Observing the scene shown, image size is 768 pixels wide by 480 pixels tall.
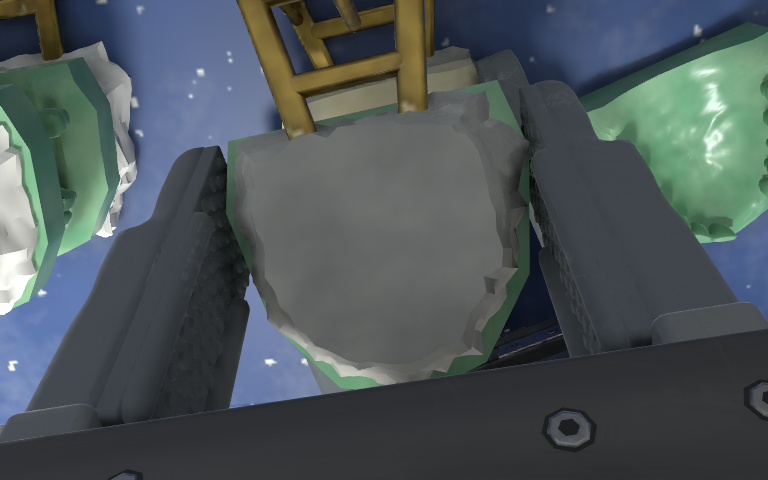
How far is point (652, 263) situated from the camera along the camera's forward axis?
0.290ft

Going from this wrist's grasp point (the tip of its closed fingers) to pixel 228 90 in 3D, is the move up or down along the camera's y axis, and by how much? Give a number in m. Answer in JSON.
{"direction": "up", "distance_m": 0.033}

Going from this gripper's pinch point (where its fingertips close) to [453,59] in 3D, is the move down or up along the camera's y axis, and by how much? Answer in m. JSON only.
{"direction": "up", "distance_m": 0.041}

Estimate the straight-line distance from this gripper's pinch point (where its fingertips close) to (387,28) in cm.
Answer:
7.7

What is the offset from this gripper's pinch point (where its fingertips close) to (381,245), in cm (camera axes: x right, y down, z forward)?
(0.1, 1.7, -3.2)

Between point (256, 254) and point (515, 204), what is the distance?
50mm

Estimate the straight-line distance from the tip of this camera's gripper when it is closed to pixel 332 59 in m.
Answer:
0.07

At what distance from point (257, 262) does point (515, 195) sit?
5.2cm

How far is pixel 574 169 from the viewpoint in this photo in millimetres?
112

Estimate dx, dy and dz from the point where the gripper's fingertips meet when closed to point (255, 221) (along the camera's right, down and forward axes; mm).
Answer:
(-23, 13, -29)

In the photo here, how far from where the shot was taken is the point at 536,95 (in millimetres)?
136

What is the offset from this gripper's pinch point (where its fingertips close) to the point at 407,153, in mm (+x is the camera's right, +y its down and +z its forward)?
(6, 1, -33)

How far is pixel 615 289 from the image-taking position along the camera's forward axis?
0.09m

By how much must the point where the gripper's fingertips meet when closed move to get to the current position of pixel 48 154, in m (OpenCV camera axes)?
(-0.087, -0.006, 0.022)

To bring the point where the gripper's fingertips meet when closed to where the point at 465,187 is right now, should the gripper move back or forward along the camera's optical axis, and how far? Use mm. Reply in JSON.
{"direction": "back", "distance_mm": 34}

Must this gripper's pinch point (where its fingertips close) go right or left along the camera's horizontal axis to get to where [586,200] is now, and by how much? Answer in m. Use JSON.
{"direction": "right", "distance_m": 0.033}

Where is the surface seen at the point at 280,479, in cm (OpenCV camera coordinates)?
(-1.0, 2.2, 6.2)

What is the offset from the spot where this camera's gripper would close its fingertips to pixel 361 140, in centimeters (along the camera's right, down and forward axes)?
(-0.3, -0.2, -3.2)

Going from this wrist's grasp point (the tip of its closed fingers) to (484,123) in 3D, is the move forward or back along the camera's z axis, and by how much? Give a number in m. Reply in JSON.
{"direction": "back", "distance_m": 0.021}

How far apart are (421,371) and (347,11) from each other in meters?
0.08
